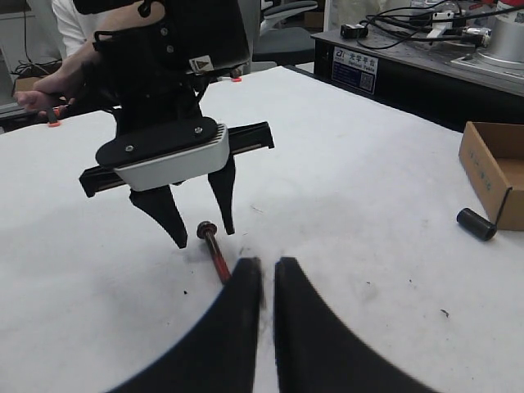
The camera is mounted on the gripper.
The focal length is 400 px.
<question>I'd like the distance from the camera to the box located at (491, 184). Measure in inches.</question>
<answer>16.3in</answer>
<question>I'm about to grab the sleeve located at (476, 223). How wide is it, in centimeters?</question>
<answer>2.1cm</answer>
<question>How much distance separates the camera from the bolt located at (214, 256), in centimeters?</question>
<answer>37.4cm</answer>
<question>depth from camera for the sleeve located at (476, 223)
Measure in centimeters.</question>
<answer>39.0cm</answer>
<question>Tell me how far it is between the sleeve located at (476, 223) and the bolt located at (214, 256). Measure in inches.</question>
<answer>10.0in</answer>
